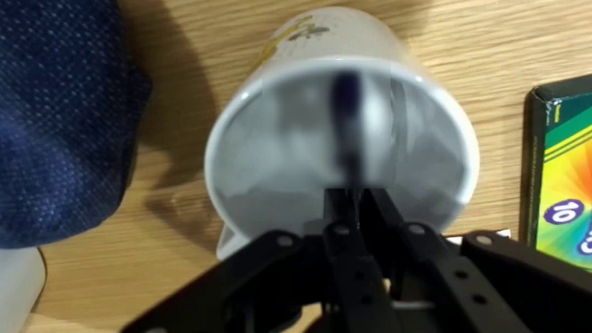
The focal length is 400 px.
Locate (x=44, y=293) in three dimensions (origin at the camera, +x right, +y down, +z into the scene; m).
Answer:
(-0.210, 0.106, 0.331)

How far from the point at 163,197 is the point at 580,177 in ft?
0.823

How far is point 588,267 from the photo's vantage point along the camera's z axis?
279 mm

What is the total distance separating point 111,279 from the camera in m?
0.320

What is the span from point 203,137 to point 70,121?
0.081 metres

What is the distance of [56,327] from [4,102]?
288mm

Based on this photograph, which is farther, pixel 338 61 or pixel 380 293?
pixel 338 61

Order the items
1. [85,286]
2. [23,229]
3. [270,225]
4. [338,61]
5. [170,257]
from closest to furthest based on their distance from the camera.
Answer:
1. [338,61]
2. [270,225]
3. [23,229]
4. [170,257]
5. [85,286]

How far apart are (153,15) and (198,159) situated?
0.087 meters

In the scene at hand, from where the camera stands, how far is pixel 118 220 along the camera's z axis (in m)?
0.279

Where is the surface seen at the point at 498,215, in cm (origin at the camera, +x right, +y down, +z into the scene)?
(13.3, 3.2, 27.1)

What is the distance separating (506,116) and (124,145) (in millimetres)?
199

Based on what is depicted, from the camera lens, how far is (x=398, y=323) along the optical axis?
8.0 centimetres

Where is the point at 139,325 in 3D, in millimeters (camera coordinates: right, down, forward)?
(-34, 34, 85)

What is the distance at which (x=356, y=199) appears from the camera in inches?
6.60

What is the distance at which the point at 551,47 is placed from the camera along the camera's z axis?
0.660ft

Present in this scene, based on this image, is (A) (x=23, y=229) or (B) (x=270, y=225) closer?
(B) (x=270, y=225)

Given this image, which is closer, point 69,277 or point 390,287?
point 390,287

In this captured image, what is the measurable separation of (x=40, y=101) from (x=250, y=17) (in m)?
0.099

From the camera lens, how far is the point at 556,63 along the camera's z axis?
0.206 meters

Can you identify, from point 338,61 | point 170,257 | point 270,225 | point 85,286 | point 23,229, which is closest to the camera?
point 338,61

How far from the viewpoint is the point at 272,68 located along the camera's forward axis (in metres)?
0.119

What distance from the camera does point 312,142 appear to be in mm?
192
